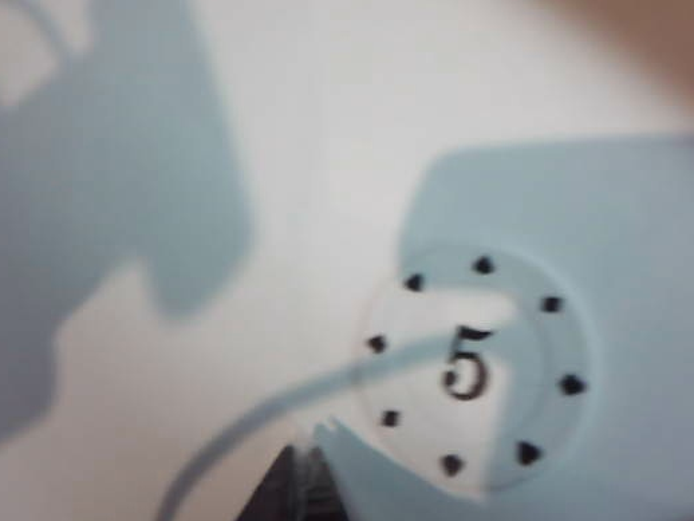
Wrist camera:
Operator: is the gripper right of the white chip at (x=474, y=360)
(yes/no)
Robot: No
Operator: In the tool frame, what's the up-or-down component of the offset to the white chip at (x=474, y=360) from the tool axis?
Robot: 0.6 centimeters up
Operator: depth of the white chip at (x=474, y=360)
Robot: Approximately 10.3 centimeters
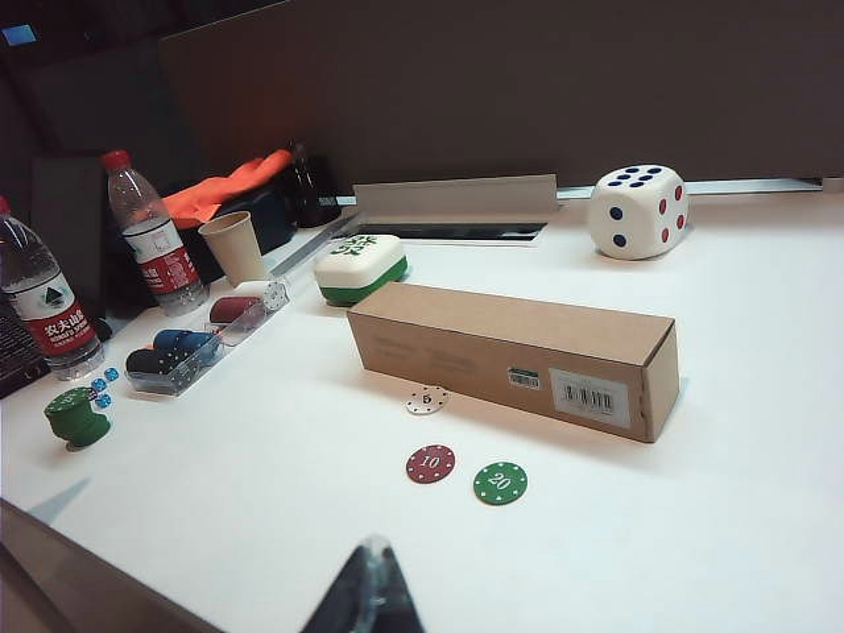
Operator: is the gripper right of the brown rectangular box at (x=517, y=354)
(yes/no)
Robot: No
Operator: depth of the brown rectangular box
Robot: Approximately 46.2 centimeters
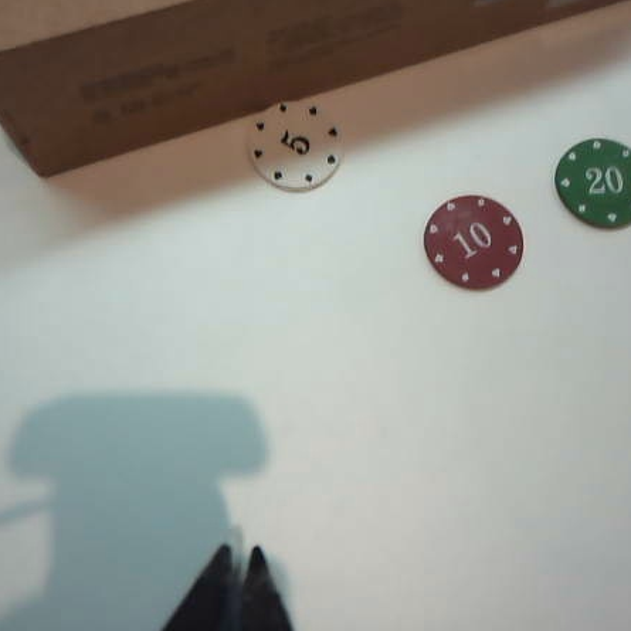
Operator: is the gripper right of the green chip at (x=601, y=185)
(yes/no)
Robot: No
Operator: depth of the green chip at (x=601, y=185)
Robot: Approximately 26.4 centimeters
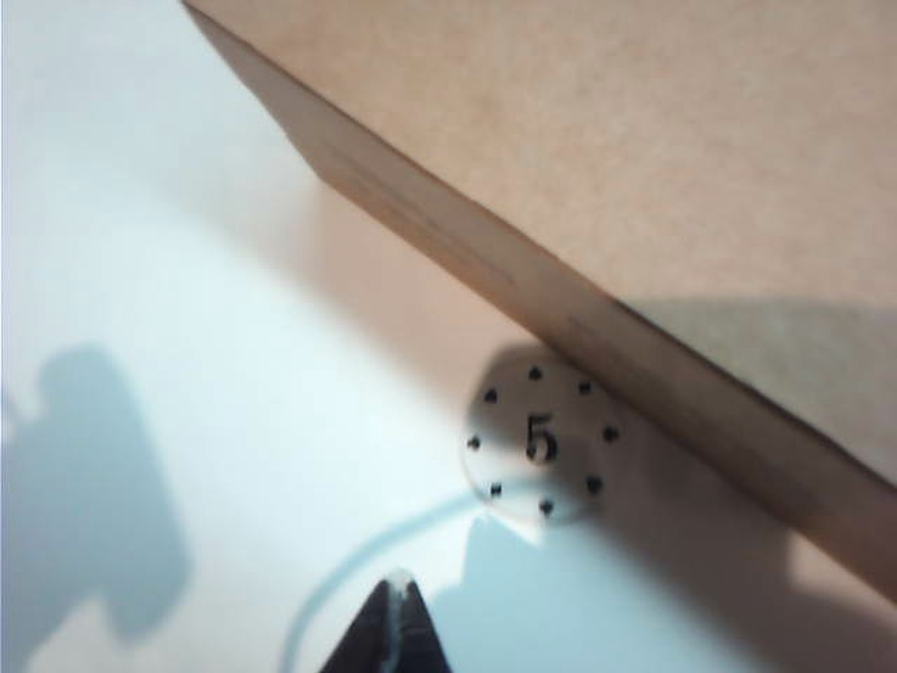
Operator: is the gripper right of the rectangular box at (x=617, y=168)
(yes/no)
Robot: No
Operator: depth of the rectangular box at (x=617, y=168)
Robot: Approximately 9.2 centimeters
